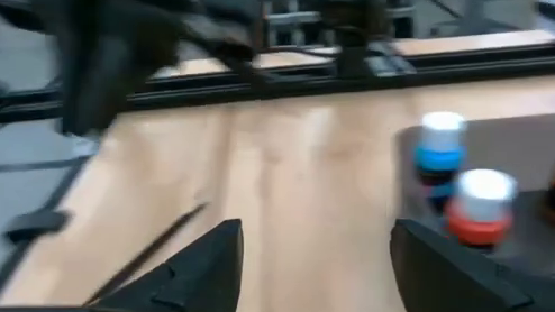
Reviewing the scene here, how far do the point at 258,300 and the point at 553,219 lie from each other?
26.3 centimetres

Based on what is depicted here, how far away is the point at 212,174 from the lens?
41.2 cm

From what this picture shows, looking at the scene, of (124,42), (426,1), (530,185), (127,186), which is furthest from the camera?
(426,1)

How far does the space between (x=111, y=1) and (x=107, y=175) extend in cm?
27.4

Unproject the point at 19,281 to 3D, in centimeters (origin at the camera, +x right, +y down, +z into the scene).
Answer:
(-22.8, 11.1, 31.7)

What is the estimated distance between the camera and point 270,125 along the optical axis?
48.7 centimetres

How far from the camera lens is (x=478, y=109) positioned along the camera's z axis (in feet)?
1.533

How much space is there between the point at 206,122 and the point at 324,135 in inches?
6.60

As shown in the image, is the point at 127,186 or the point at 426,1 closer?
the point at 127,186

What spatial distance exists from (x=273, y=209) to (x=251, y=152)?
10.4cm

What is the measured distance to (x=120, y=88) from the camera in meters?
0.216

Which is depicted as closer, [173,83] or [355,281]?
[355,281]

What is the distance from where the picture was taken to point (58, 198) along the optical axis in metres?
0.404

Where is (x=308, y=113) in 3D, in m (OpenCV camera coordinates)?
(0.043, -0.057, 0.499)

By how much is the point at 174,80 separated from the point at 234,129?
0.165 m

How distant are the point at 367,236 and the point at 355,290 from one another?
5.7 cm

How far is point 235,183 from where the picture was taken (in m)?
0.395

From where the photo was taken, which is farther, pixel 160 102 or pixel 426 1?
pixel 426 1

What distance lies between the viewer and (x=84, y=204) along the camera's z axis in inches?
15.40

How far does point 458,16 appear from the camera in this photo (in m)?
2.371

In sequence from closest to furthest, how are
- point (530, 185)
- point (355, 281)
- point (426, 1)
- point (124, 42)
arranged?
point (124, 42) → point (355, 281) → point (530, 185) → point (426, 1)

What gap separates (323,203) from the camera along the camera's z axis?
359mm

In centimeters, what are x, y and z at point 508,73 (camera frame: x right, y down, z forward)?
(33.7, -12.0, 52.3)
